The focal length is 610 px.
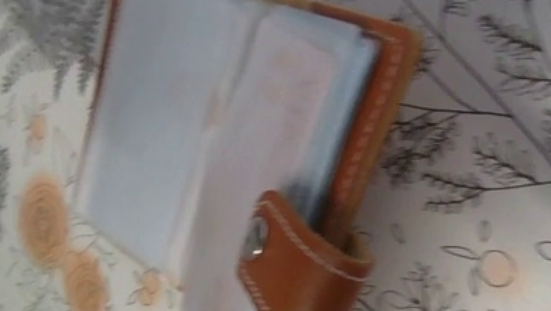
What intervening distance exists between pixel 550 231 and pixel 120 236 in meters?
0.14

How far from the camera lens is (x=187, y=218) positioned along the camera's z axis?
19.3 centimetres

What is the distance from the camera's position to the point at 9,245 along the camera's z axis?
29.2 centimetres

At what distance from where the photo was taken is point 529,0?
141 mm

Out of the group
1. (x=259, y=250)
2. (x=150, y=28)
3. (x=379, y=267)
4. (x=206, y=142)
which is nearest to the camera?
(x=259, y=250)

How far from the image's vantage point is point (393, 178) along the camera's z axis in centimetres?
16.2

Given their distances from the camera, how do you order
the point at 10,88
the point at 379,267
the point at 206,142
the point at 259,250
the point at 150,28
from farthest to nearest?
1. the point at 10,88
2. the point at 150,28
3. the point at 206,142
4. the point at 379,267
5. the point at 259,250

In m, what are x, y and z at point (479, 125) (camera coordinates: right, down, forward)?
(0.050, -0.007, 0.147)

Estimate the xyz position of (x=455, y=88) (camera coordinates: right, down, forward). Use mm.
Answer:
(46, -17, 152)

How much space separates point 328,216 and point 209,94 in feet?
0.26

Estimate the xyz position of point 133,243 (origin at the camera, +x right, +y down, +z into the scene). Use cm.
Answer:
(-4.9, 3.1, 21.2)

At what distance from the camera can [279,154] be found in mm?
142

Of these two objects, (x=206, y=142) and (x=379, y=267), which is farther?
(x=206, y=142)

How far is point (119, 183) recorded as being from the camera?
21.7 centimetres

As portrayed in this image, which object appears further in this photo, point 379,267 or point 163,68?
point 163,68

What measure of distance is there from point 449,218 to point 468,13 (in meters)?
0.05

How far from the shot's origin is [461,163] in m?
0.15

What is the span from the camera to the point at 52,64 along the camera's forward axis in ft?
0.89

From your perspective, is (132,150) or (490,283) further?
(132,150)

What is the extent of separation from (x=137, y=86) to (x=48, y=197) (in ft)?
0.29

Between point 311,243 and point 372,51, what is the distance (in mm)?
40

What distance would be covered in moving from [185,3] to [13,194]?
0.482ft

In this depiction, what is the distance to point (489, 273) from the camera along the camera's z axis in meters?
0.14
